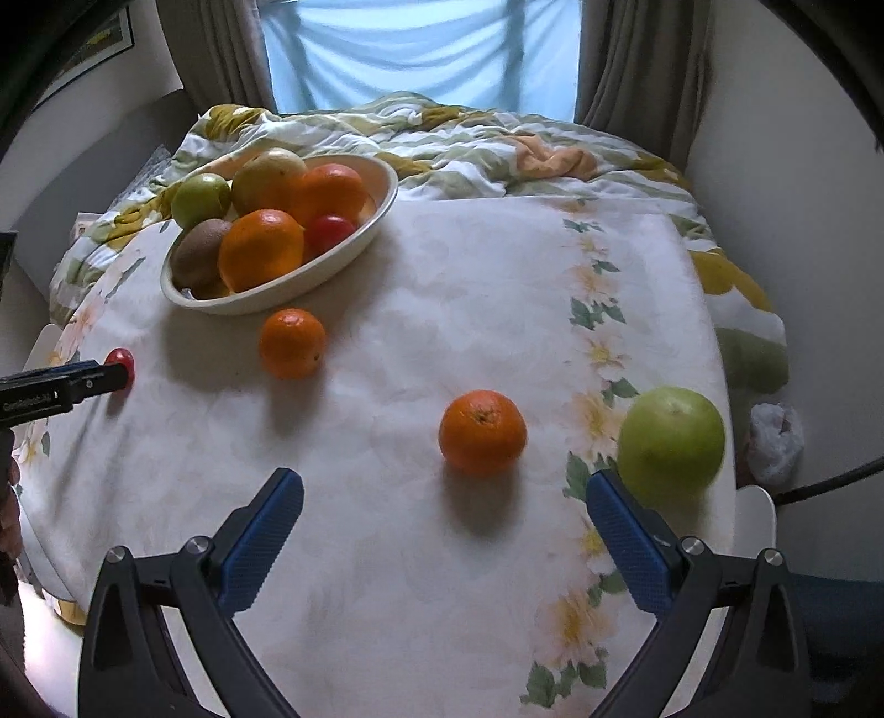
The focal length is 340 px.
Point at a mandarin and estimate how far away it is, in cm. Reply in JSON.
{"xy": [482, 432], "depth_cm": 12.8}
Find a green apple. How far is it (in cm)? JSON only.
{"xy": [672, 442], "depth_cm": 10.6}
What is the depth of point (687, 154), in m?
0.772
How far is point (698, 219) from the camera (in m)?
0.538
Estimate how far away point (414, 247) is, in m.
0.226
